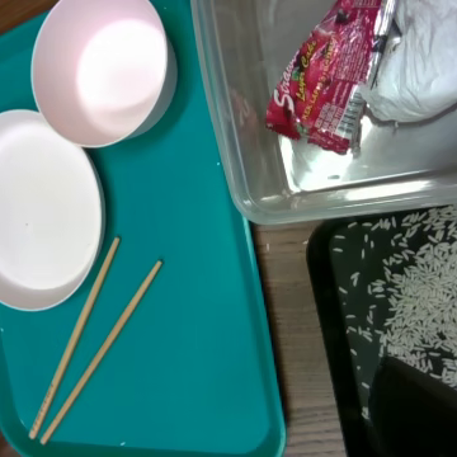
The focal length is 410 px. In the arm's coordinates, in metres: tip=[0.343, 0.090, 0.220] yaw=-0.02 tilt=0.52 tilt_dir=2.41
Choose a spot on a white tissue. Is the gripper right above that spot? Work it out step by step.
White tissue: pixel (436, 65)
Where the gripper would land: (297, 246)
Offset right in the image ≈ 0.076 m
Offset up in the image ≈ 0.110 m
Image right, in the arm's axes = (cos(yaw), sin(yaw)) = (cos(-0.02), sin(-0.02)) = (1.000, -0.020)
Image up, in the arm's axes = (-sin(yaw), cos(yaw)) = (0.020, 1.000)
Move = offset right × image right + offset up × image up = 0.076 × (1.000, -0.020) + 0.110 × (0.020, 1.000) = (0.078, 0.108) m
New position = tip + move = (0.343, 0.090) + (0.078, 0.108) = (0.421, 0.198) m
Distance to move = √(0.078² + 0.108²) = 0.133 m
Lined up (within 0.02 m)? 0.133 ≥ 0.02, so no
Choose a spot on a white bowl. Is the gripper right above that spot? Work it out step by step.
White bowl: pixel (103, 59)
Where the gripper would land: (297, 246)
Offset right in the image ≈ -0.159 m
Offset up in the image ≈ 0.150 m
Image right, in the arm's axes = (cos(yaw), sin(yaw)) = (cos(-0.02), sin(-0.02)) = (1.000, -0.020)
Image up, in the arm's axes = (-sin(yaw), cos(yaw)) = (0.020, 1.000)
Move = offset right × image right + offset up × image up = -0.159 × (1.000, -0.020) + 0.150 × (0.020, 1.000) = (-0.156, 0.153) m
New position = tip + move = (0.343, 0.090) + (-0.156, 0.153) = (0.187, 0.243) m
Distance to move = √((-0.156)² + 0.153²) = 0.219 m
Lined up (within 0.02 m)? 0.219 ≥ 0.02, so no
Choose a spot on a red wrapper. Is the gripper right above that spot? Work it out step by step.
Red wrapper: pixel (315, 113)
Where the gripper would land: (297, 246)
Offset right in the image ≈ 0.012 m
Offset up in the image ≈ 0.092 m
Image right, in the arm's axes = (cos(yaw), sin(yaw)) = (cos(-0.02), sin(-0.02)) = (1.000, -0.020)
Image up, in the arm's axes = (-sin(yaw), cos(yaw)) = (0.020, 1.000)
Move = offset right × image right + offset up × image up = 0.012 × (1.000, -0.020) + 0.092 × (0.020, 1.000) = (0.014, 0.092) m
New position = tip + move = (0.343, 0.090) + (0.014, 0.092) = (0.357, 0.182) m
Distance to move = √(0.014² + 0.092²) = 0.093 m
Lined up (within 0.02 m)? 0.093 ≥ 0.02, so no
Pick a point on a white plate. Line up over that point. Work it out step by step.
White plate: pixel (27, 211)
Where the gripper would land: (297, 246)
Offset right in the image ≈ -0.257 m
Offset up in the image ≈ 0.019 m
Image right, in the arm's axes = (cos(yaw), sin(yaw)) = (cos(-0.02), sin(-0.02)) = (1.000, -0.020)
Image up, in the arm's axes = (-sin(yaw), cos(yaw)) = (0.020, 1.000)
Move = offset right × image right + offset up × image up = -0.257 × (1.000, -0.020) + 0.019 × (0.020, 1.000) = (-0.257, 0.024) m
New position = tip + move = (0.343, 0.090) + (-0.257, 0.024) = (0.086, 0.114) m
Distance to move = √((-0.257)² + 0.024²) = 0.258 m
Lined up to begin with (within 0.02 m)? 0.258 ≥ 0.02, so no
